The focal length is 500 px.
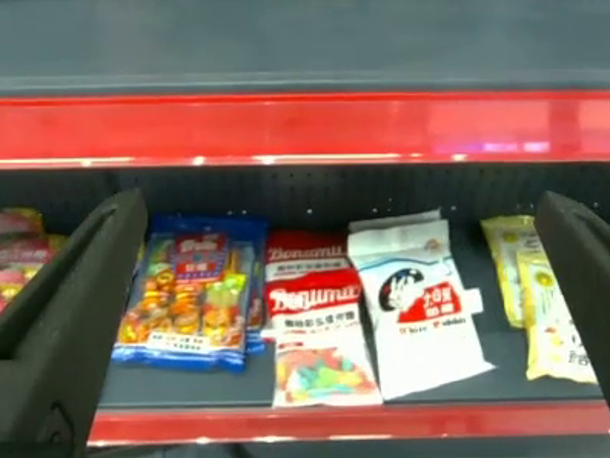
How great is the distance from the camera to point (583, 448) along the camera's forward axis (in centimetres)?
91.9

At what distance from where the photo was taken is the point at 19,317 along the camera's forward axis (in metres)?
0.086

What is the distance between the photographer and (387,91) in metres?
0.280

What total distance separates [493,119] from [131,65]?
0.214m

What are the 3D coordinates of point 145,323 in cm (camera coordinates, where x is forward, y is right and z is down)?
(62.0, -19.6, 11.7)

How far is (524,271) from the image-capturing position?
68.0cm

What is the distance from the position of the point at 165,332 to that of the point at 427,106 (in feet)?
1.487

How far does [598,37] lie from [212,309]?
1.617 ft

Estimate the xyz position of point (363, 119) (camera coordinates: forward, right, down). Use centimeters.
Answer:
(28.1, 3.3, -6.1)

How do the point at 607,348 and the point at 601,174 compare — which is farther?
the point at 601,174

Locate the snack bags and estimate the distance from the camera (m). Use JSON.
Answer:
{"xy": [308, 328], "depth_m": 0.613}

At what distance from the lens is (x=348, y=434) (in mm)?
592

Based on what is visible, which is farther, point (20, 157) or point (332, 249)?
point (332, 249)

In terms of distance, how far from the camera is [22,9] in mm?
375

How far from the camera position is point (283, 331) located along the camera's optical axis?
61.3cm

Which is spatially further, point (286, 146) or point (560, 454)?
point (560, 454)

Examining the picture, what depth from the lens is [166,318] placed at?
62.5cm

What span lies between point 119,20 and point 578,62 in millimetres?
303
